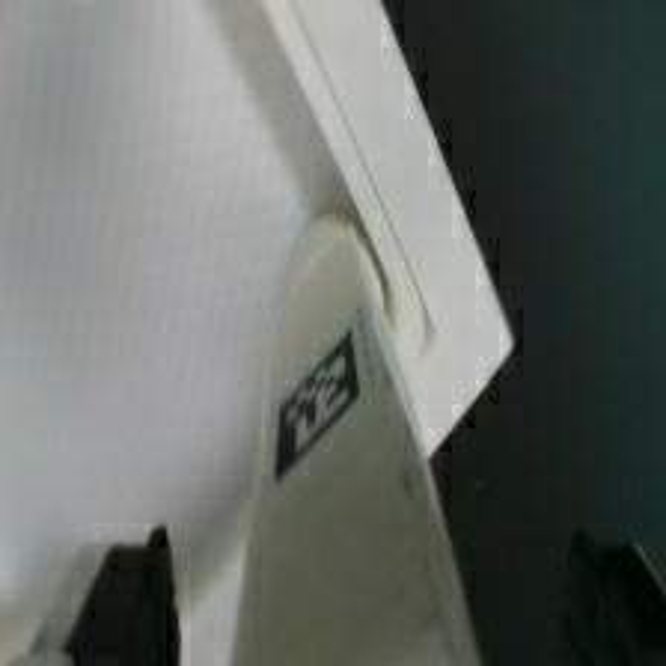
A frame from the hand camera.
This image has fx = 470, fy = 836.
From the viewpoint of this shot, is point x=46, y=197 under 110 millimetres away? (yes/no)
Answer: No.
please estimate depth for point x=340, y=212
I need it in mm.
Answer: Approximately 176 millimetres.
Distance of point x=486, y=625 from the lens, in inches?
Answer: Approximately 8.8 inches.
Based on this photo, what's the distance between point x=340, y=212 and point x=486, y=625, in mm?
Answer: Approximately 135 millimetres.
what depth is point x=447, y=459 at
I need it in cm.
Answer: Approximately 20.6 centimetres.
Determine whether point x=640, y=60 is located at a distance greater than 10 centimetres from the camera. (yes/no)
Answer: Yes.
